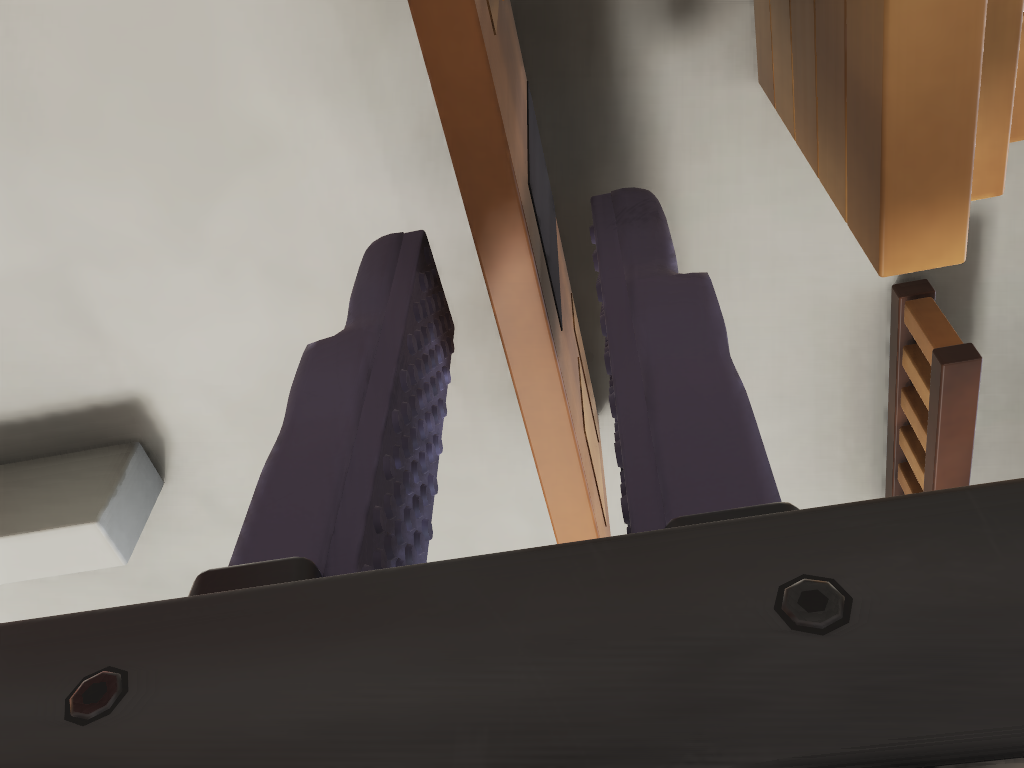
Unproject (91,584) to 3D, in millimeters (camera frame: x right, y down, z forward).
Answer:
(-126, 60, 274)

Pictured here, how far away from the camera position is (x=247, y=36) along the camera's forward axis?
0.178 meters

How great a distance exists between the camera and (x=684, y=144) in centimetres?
19.0

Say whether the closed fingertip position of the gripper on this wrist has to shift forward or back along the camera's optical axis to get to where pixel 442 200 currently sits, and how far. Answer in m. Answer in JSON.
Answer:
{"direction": "forward", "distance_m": 0.047}

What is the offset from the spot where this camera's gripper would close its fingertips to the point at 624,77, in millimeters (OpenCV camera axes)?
(21, -41, 31)

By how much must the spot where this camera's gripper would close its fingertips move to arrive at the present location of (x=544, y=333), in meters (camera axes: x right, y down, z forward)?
(0.004, 0.012, -0.012)

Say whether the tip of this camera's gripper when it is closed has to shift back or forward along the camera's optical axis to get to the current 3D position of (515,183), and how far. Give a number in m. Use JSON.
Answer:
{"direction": "back", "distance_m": 0.026}

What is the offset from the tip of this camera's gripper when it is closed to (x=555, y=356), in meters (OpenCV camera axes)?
(0.006, 0.016, -0.009)

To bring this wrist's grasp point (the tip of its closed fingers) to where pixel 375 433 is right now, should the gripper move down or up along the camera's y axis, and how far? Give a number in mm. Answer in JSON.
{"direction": "down", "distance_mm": 26}

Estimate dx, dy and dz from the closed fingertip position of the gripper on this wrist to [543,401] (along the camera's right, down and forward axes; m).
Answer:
(0.004, 0.023, -0.004)

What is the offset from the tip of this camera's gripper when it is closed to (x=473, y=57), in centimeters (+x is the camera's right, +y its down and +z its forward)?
(-0.6, -2.1, -3.7)

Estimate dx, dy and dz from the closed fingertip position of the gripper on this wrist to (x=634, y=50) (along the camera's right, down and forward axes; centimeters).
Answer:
(2.3, -4.6, 2.7)

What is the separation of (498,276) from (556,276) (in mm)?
34

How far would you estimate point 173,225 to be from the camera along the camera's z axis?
0.202m

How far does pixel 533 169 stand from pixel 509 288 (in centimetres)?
3.0

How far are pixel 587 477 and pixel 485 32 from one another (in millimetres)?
77

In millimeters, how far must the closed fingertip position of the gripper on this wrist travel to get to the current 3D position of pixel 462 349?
72

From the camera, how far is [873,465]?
243mm

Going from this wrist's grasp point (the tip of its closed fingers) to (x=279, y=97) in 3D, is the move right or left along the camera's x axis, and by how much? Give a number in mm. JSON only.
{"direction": "left", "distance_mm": 48}

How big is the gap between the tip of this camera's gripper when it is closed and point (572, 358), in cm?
3.0
